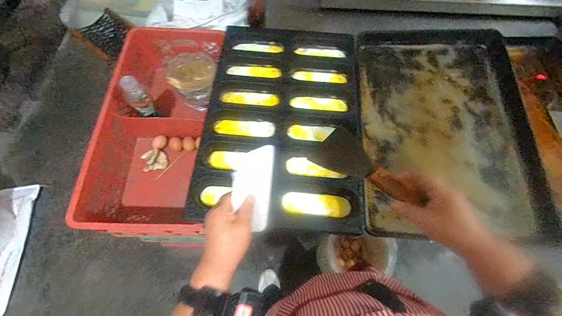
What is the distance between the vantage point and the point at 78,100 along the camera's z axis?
177.9 cm

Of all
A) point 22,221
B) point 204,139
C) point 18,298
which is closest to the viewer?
point 204,139

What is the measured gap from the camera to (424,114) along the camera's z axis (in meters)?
0.688

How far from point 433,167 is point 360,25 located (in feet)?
1.997

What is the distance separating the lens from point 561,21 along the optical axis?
2.928 ft

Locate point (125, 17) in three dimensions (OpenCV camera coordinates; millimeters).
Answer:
(-917, -827, 1454)

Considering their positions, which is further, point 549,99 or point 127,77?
point 549,99

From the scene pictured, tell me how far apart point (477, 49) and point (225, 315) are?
93.8 centimetres

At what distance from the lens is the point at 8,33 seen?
1.571 meters

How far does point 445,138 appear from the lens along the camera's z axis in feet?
2.173

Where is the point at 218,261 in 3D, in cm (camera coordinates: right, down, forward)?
(-8.4, 13.9, 33.1)

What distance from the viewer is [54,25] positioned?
5.681 feet

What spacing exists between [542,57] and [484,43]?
28.9 centimetres

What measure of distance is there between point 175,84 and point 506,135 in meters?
0.962

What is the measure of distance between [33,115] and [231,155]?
173.8cm

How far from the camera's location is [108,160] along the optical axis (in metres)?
0.723

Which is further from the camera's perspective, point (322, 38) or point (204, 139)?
point (322, 38)

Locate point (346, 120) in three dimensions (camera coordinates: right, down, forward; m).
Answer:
(0.169, -0.096, 0.635)

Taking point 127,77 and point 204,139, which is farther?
point 127,77

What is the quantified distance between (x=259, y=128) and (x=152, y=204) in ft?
1.476

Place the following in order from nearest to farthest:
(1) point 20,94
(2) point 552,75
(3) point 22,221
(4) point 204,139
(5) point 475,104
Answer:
(4) point 204,139 < (5) point 475,104 < (2) point 552,75 < (3) point 22,221 < (1) point 20,94

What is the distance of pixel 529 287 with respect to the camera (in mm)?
272

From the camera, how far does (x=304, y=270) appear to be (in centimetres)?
120.9
